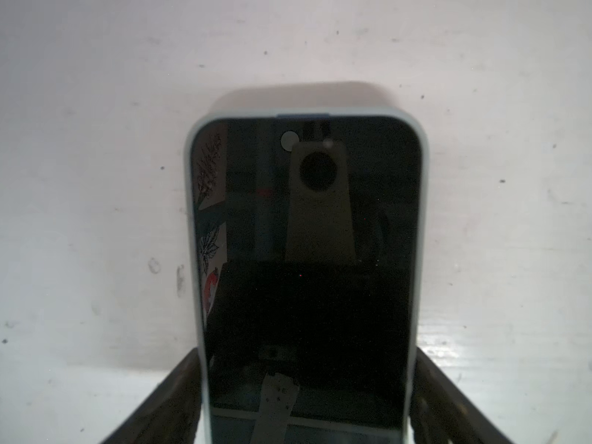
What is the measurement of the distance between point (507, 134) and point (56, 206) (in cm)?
15.1

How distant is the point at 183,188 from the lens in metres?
0.085

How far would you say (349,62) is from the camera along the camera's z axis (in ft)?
0.250

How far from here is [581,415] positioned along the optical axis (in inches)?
3.71

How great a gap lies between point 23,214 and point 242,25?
0.096 meters

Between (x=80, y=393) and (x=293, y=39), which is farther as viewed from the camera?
(x=80, y=393)

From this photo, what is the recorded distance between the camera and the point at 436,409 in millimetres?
71

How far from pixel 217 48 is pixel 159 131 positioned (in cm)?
3.1

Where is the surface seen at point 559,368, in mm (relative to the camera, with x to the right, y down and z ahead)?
(98, 51, 91)

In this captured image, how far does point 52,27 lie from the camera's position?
78 millimetres

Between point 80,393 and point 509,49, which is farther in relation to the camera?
point 80,393

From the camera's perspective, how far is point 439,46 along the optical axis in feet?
0.242

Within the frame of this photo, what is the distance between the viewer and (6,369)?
0.103 meters

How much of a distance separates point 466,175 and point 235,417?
0.108 metres

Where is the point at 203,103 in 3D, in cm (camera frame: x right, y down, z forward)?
(-3.0, -3.6, 8.0)

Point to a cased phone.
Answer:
(306, 238)

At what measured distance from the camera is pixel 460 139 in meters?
0.078

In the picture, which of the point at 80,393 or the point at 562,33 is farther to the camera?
the point at 80,393
